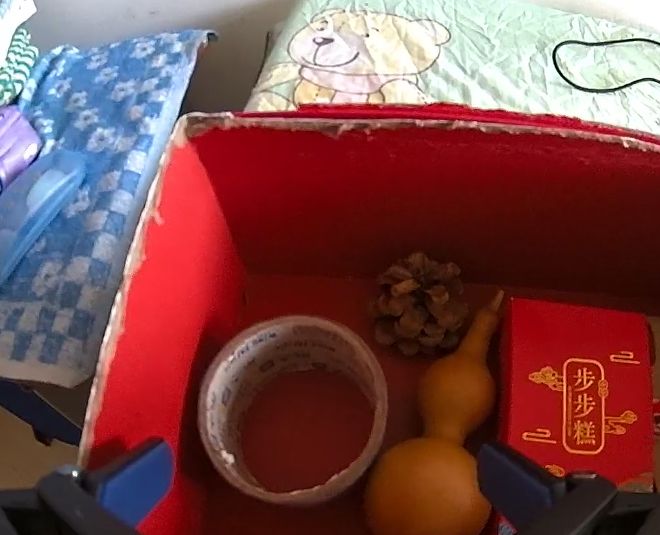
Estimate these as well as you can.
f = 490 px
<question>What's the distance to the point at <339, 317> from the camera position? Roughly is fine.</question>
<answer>~11in</answer>
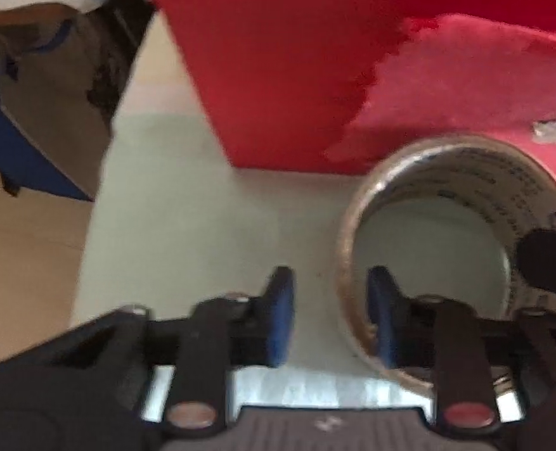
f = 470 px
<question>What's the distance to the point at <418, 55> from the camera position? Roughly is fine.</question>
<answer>~4in</answer>
